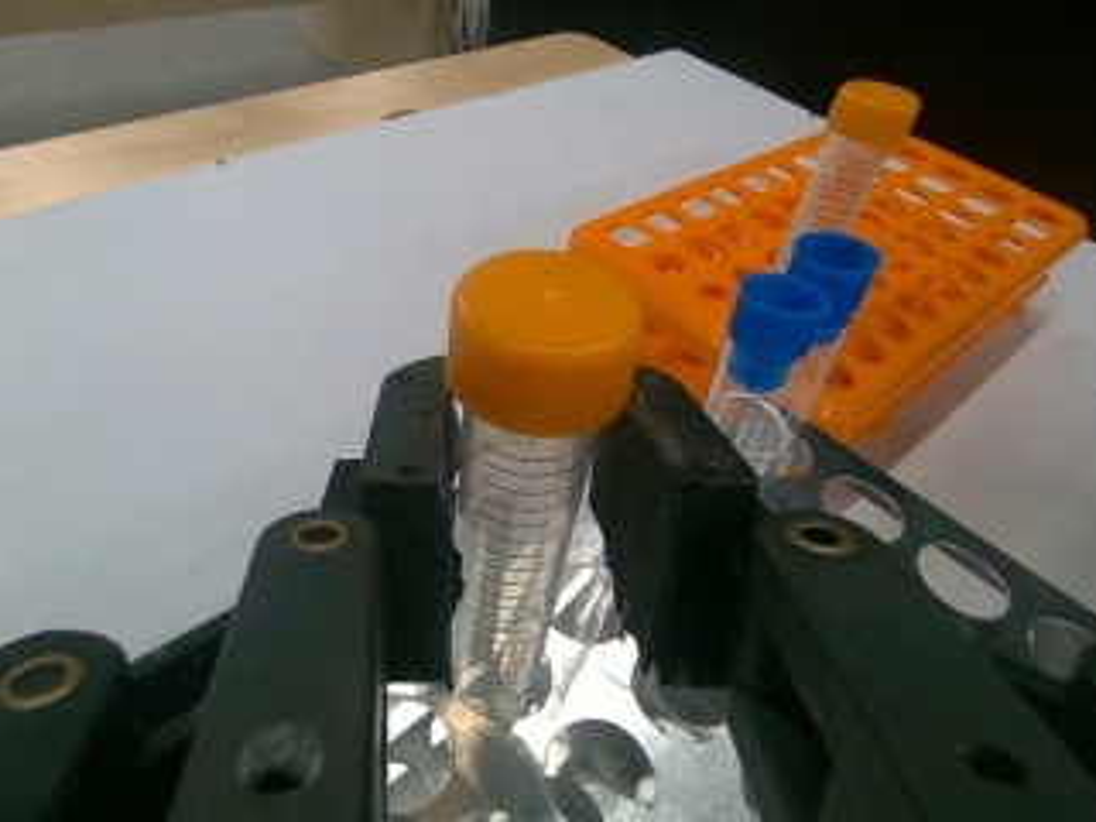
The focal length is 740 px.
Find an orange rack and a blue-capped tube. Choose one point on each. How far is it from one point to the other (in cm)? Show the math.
Orange rack: pixel (970, 234), depth ≈ 32.2 cm
Blue-capped tube: pixel (779, 316), depth ≈ 13.2 cm
Difference in the image plane ≈ 18.1 cm
Depth difference = 32.2 − 13.2 = 19.0 cm
Total distance = √(difference in the image plane² + depth difference²) = √(18.1² + 19.0²) = 26.2 cm
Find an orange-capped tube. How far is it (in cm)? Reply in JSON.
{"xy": [546, 327], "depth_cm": 8.3}
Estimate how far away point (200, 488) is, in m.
0.239
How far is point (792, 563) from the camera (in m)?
0.067
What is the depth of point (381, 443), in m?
0.084
